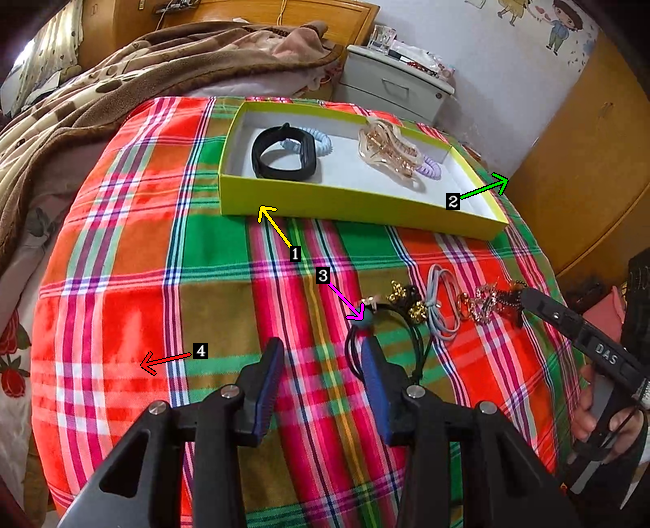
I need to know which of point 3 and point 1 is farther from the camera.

point 1

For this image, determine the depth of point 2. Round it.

110 cm

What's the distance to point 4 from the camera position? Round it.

10 cm

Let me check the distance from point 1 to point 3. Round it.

10 cm

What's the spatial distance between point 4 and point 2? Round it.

167 cm

